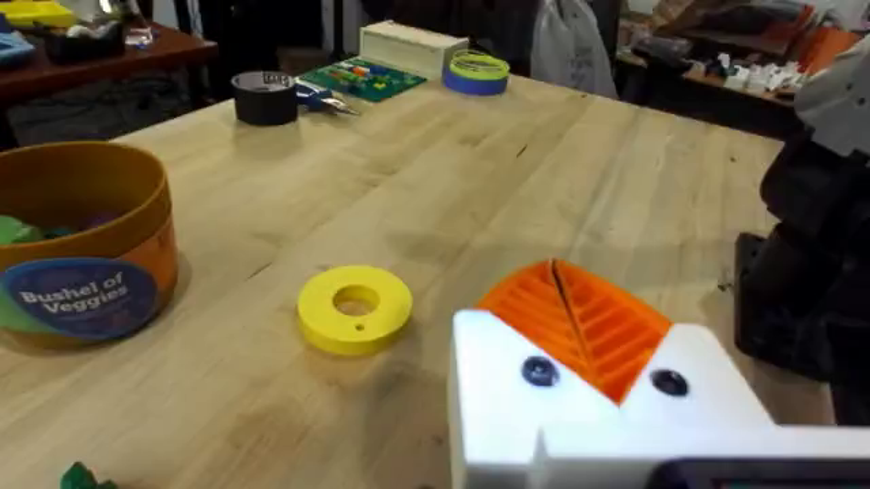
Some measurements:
the blue tape roll near column 475, row 86 or the bucket near column 82, row 245 in front: the bucket
the black tape roll near column 265, row 99 width across: 0.08 metres
